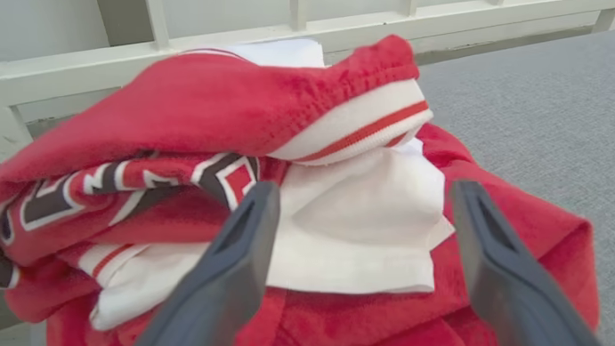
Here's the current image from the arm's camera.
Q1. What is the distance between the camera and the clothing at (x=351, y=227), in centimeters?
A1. It's about 14.9 centimeters away.

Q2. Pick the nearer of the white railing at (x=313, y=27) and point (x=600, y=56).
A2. Going with point (x=600, y=56).

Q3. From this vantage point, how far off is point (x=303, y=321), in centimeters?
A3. The depth is 14.5 centimeters.

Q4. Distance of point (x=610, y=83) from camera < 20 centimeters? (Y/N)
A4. N.

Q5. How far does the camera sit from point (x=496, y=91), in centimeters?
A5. About 31.6 centimeters from the camera.

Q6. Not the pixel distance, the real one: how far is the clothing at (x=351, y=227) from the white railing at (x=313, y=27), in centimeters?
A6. About 53.7 centimeters, straight-line.

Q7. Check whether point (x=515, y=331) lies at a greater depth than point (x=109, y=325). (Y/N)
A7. N.

